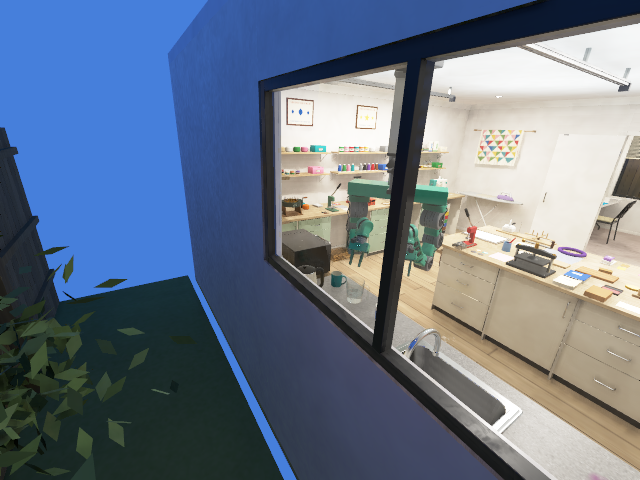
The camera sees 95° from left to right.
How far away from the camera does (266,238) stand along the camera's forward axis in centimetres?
159.3

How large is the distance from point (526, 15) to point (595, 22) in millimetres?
101

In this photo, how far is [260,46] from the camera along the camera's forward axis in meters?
1.265

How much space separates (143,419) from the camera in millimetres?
2375

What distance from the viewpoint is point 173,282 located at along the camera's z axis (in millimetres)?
4454

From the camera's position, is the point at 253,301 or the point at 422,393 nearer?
the point at 422,393

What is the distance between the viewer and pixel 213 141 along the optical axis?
2.143 metres

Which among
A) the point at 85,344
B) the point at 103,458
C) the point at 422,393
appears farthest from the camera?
the point at 85,344

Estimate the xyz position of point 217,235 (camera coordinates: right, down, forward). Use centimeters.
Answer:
(-88.0, -3.9, 251.5)

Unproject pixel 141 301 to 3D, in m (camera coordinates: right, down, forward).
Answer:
(-2.405, 0.829, 3.946)

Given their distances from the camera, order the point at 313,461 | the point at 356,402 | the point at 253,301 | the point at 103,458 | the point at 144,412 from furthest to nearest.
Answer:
the point at 144,412 → the point at 103,458 → the point at 253,301 → the point at 313,461 → the point at 356,402

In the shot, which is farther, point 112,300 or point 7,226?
point 112,300

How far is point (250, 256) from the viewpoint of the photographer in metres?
1.845

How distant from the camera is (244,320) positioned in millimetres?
2214

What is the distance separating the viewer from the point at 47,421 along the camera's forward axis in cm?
110.6

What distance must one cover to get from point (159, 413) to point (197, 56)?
2.829 meters

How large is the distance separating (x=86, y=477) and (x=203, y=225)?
2.918 meters

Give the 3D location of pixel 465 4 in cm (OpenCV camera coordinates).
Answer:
(26.8, -43.5, 54.0)

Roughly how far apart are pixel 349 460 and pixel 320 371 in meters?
0.353

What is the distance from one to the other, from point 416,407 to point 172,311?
3683 millimetres

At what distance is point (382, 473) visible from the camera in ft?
3.300

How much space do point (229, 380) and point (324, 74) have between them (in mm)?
2755
